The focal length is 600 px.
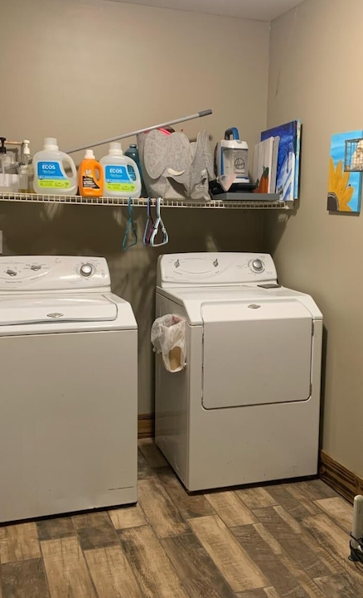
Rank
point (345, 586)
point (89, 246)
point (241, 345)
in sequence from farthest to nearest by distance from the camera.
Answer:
point (89, 246) → point (241, 345) → point (345, 586)

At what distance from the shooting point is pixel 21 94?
2969 millimetres

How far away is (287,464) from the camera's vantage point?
2.87 metres

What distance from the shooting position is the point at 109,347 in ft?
8.18

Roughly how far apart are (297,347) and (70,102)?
1663mm

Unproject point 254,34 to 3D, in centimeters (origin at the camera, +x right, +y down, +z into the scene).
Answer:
(40, -145, 333)

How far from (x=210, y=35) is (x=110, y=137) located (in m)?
0.78

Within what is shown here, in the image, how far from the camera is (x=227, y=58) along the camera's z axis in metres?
3.31

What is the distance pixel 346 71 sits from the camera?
8.83 feet

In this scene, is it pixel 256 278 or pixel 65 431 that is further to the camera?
pixel 256 278

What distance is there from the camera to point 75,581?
2119mm

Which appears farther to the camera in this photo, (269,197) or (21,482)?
(269,197)

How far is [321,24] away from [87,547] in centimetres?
252

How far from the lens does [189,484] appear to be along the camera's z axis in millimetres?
2728

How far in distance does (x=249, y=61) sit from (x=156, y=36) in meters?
0.55

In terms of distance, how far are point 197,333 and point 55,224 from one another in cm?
102

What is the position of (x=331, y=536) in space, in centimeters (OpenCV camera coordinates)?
(60, 95, 245)

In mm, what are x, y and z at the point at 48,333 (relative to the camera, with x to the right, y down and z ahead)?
(-532, 136, 2399)

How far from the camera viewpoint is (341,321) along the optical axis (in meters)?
2.81

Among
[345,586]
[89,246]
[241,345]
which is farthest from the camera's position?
[89,246]

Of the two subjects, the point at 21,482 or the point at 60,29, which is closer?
the point at 21,482

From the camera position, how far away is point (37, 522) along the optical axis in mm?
2491

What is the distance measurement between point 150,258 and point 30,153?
828mm
